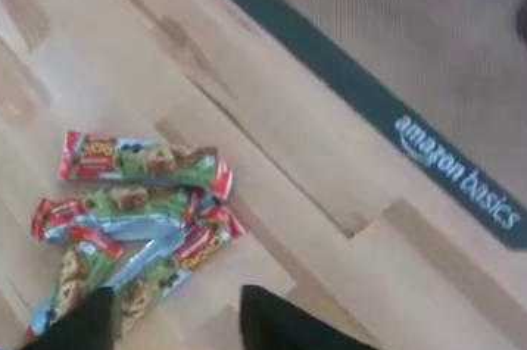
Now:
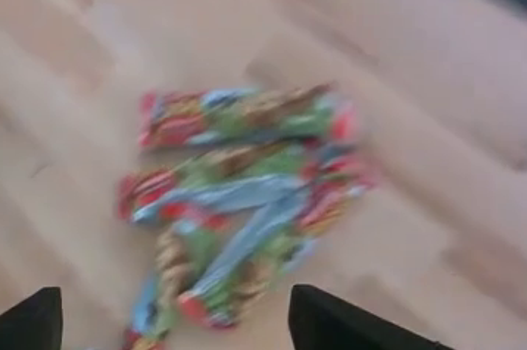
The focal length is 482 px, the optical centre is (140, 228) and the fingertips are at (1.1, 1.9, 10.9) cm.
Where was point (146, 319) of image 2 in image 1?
[43, 325]
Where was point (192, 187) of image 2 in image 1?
[97, 216]
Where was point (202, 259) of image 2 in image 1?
[97, 278]
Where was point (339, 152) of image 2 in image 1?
[215, 203]
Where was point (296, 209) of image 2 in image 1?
[176, 245]
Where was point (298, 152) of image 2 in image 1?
[183, 198]
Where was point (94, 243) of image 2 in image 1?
[9, 254]
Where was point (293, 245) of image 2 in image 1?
[171, 275]
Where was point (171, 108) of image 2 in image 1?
[90, 146]
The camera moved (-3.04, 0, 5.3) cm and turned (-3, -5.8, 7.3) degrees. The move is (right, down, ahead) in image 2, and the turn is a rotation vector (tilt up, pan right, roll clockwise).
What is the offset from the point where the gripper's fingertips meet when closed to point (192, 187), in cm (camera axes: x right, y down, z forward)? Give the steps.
Same point in image 1: (97, 216)
Lens distortion: small
With the camera's turn undone = (97, 216) rotated by (3, 5.8, -7.3) degrees = (143, 193)
Parallax in x = 143 − 192 = -49 px
Pixels from centre = 143 − 140 = 3 px
Depth = (focal length × move right − pixels from centre × move ahead) ÷ parallax = (482 × (-3.04) − 3 × 5.3) ÷ (-49) = (-1465.28 − 15.9) ÷ (-49) = -1481.18 ÷ (-49) = 30.2 cm
Right of the camera = (x − centre x) × depth ÷ focal length = (192 − 140) × 30.2 ÷ 482 = 3.3 cm
Down from the camera = (y − centre y) × depth ÷ focal length = (187 − 228) × 30.2 ÷ 482 = -2.6 cm
Offset = (right, down, depth) − fingertips = (3.3, -2.6, 30.2) − (1.1, 1.9, 10.9) = (2.2, -4.5, 19.3) cm
Is that point where the fingertips would close? no
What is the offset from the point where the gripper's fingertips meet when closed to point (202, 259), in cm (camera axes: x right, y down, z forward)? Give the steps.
Same point in image 1: (97, 278)
Lens distortion: small
With the camera's turn undone = (97, 278) rotated by (3, 5.8, -7.3) degrees = (151, 254)
Parallax in x = 151 − 202 = -51 px
Pixels from centre = 151 − 140 = 11 px
Depth = (focal length × move right − pixels from centre × move ahead) ÷ parallax = (482 × (-3.04) − 11 × 5.3) ÷ (-51) = (-1465.28 − 58.3) ÷ (-51) = -1523.58 ÷ (-51) = 29.9 cm
Right of the camera = (x − centre x) × depth ÷ focal length = (202 − 140) × 29.9 ÷ 482 = 3.8 cm
Down from the camera = (y − centre y) × depth ÷ focal length = (259 − 228) × 29.9 ÷ 482 = 1.9 cm
Offset = (right, down, depth) − fingertips = (3.8, 1.9, 29.9) − (1.1, 1.9, 10.9) = (2.7, 0.0, 19.0) cm
Is that point where the fingertips would close? no
